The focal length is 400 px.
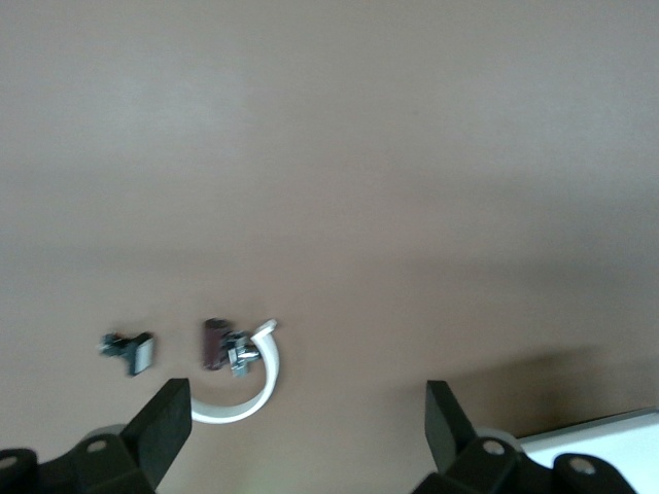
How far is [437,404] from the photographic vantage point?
0.432 feet

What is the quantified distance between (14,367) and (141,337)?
19.9 cm

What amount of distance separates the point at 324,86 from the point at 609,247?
1.282 ft

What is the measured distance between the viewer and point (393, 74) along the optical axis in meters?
0.437

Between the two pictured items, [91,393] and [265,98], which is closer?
[265,98]

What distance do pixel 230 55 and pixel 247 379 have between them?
0.406m

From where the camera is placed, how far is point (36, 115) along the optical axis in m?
0.460

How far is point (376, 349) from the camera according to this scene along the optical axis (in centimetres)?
52.7

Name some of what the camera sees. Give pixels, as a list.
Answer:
- white ring (247,396)

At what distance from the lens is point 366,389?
543 millimetres

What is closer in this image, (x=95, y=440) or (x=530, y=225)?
(x=95, y=440)

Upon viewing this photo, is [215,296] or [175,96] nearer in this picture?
[175,96]

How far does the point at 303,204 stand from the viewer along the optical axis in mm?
478

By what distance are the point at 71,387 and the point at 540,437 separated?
655 millimetres

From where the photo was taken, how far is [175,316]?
522mm

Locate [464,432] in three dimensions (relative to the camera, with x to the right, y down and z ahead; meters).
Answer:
(0.038, 0.053, 0.115)

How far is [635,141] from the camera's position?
44.8 cm

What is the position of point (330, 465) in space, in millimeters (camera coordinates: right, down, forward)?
(-4, 313, 579)
